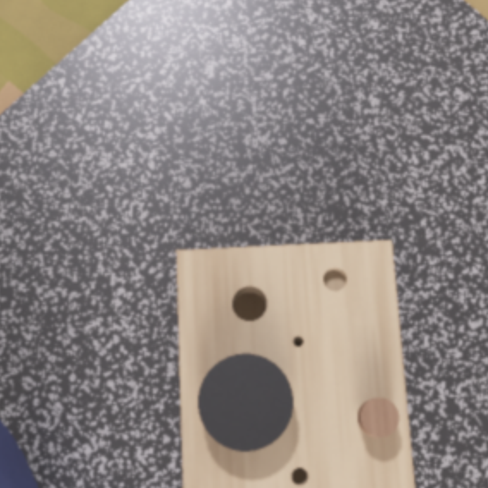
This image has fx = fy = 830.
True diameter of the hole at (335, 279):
1 cm
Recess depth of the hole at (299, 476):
1 cm
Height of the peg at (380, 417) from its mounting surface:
1 cm
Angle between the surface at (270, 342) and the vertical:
90°
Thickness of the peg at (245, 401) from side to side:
3 cm
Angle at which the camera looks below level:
77°
